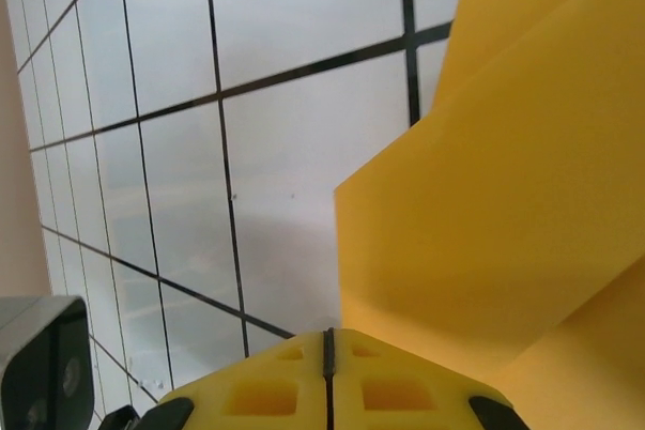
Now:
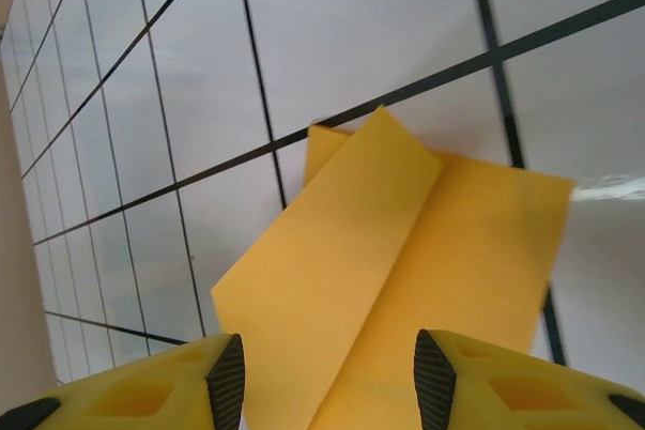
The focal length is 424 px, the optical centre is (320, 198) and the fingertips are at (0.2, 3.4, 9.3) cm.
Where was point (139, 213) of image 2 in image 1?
[159, 130]
